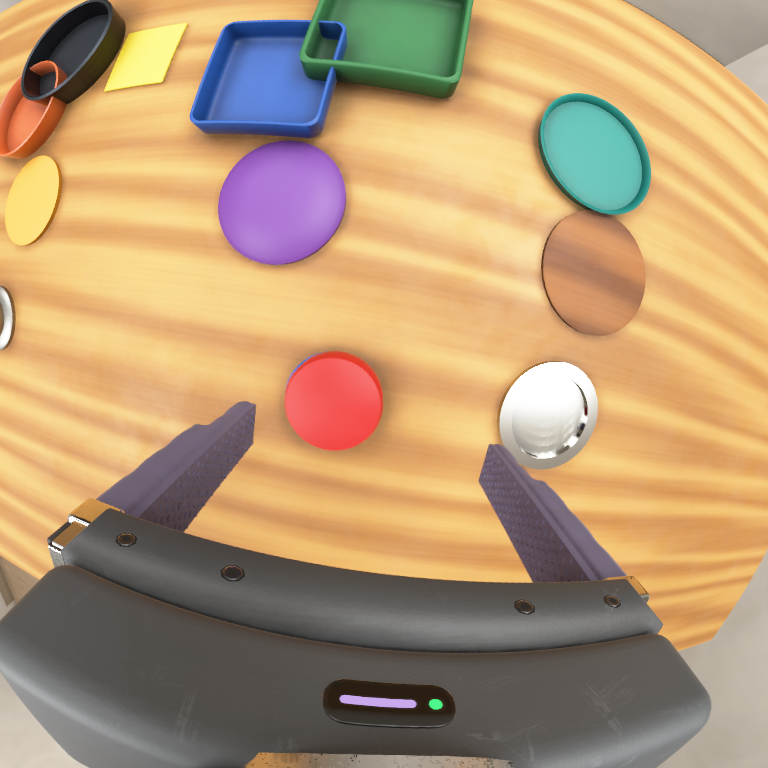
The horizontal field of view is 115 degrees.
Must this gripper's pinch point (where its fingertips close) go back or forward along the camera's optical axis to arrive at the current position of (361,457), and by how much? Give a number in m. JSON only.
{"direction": "forward", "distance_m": 0.083}

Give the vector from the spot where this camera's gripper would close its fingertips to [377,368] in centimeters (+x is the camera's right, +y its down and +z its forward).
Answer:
(0.3, -4.4, 6.9)

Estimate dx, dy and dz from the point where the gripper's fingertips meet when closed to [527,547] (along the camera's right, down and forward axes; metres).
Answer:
(0.064, 0.032, -0.070)

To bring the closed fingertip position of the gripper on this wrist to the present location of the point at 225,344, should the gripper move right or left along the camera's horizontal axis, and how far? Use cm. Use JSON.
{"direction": "left", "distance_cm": 11.0}

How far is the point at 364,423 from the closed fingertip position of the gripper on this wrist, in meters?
0.050

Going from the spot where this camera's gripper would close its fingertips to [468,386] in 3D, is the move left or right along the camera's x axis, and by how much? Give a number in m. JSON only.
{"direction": "right", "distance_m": 0.070}

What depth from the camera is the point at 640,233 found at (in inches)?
10.03

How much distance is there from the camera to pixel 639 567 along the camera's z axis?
329 mm

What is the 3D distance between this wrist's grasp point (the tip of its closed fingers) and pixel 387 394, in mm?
78

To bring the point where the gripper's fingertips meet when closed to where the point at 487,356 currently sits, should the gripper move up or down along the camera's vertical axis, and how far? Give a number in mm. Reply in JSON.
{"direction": "up", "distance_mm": 53}

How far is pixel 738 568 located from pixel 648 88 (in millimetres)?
634

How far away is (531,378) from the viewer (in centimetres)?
27.3

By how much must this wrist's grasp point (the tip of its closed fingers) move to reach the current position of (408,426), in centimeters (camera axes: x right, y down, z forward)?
(2.5, -0.2, 7.9)

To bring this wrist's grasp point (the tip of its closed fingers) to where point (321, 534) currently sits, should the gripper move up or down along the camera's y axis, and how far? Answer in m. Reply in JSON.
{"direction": "down", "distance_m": 0.093}

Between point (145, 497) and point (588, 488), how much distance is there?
33.3 cm

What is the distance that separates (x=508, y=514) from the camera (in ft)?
0.528

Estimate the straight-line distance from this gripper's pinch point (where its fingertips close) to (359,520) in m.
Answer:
0.124

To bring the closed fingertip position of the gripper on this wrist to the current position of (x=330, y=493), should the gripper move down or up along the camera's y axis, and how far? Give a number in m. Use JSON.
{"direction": "down", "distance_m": 0.054}

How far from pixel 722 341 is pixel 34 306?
66.9cm

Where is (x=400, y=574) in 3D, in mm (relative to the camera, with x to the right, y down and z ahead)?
(15, 170, 314)
